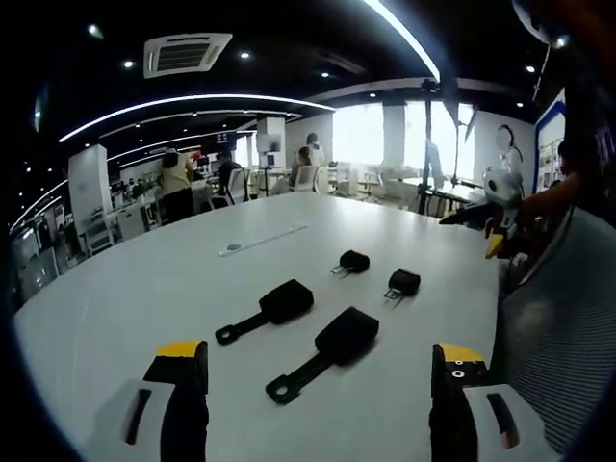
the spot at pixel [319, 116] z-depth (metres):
4.33
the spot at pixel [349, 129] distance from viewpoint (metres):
3.92
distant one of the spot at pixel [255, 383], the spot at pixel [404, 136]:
spot at pixel [404, 136]
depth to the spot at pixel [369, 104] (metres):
3.44
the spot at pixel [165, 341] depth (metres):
0.21
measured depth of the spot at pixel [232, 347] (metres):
0.23
